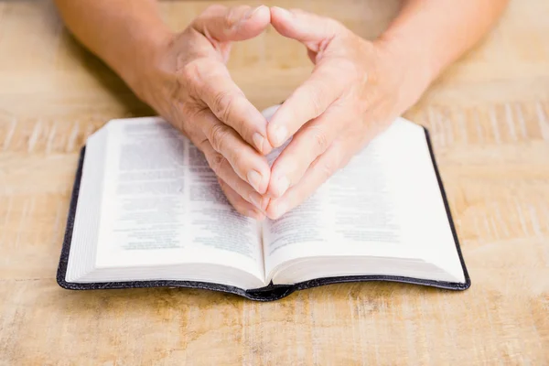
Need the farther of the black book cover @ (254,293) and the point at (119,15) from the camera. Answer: The point at (119,15).
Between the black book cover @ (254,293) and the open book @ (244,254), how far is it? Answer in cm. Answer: 2.7 centimeters.
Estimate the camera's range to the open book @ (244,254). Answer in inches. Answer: 24.0 inches.
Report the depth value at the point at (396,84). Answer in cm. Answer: 69.1 centimeters.
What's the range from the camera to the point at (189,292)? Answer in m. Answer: 0.618 meters.
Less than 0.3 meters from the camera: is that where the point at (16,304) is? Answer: Nope.
